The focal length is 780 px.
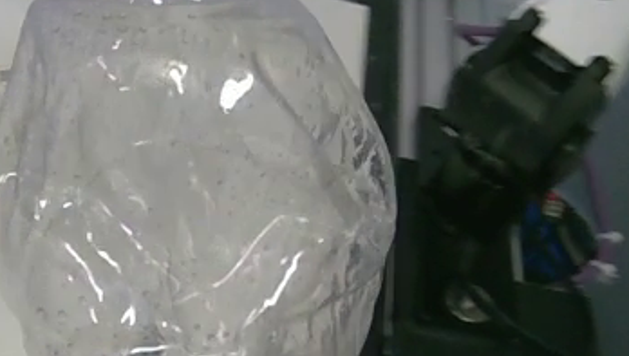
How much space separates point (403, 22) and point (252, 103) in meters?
0.64

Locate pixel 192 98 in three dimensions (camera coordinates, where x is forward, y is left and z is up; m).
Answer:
(0.084, 0.013, 0.008)

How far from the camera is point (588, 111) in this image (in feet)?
1.44

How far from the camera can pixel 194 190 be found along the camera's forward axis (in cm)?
8.2

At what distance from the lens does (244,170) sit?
0.08m

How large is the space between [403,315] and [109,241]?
425mm

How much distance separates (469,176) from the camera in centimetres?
50.3

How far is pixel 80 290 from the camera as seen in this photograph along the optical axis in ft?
0.27

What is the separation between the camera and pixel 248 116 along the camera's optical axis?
8.5 cm

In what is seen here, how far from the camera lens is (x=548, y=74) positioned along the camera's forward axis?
0.44 metres

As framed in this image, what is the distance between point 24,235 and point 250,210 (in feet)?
0.08

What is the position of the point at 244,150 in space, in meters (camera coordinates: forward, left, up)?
(0.084, 0.008, 0.003)

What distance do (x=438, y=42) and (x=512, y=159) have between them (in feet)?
0.89

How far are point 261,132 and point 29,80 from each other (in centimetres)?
2.6

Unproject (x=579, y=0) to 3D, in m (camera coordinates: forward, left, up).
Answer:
(0.436, -0.137, 0.090)

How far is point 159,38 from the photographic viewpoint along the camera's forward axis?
84mm

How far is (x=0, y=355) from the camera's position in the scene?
408mm
